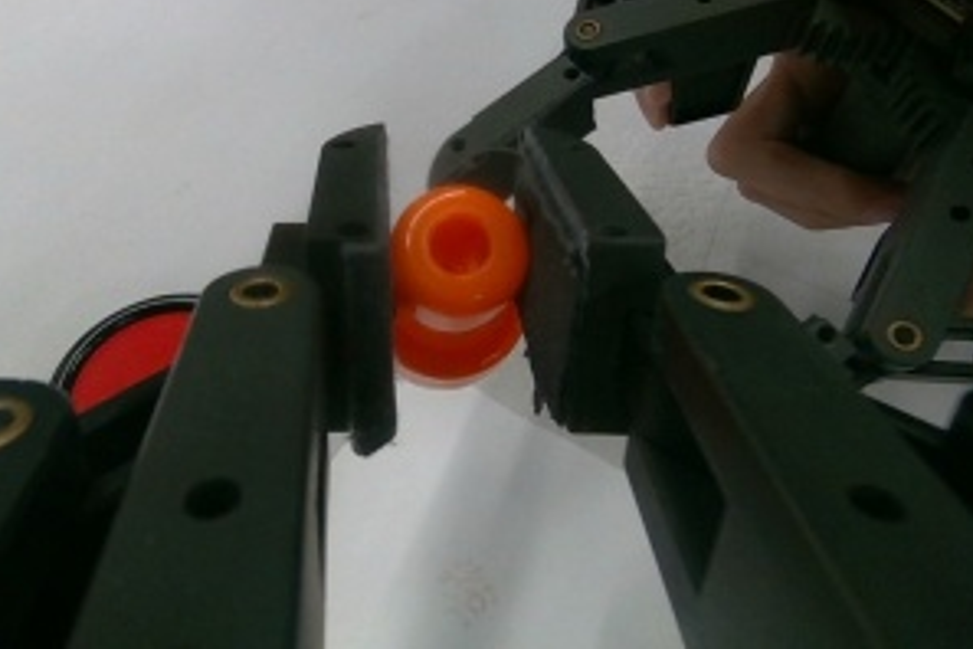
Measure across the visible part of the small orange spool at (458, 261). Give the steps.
True span ≈ 3.0 cm
Opposite edges: (458, 188), (458, 385)
Span in pixels = 385 − 188 = 197 px
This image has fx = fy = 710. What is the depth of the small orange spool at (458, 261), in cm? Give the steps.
Depth = focal length × true span ÷ span in pixels = 710 × 3.0 ÷ 197 = 10.8 cm
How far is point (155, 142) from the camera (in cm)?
27.0
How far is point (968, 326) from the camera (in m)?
0.12
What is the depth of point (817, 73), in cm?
18.0
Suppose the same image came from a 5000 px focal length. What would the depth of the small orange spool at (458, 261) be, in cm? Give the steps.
Depth = focal length × true span ÷ span in pixels = 5000 × 3.0 ÷ 197 = 76.1 cm
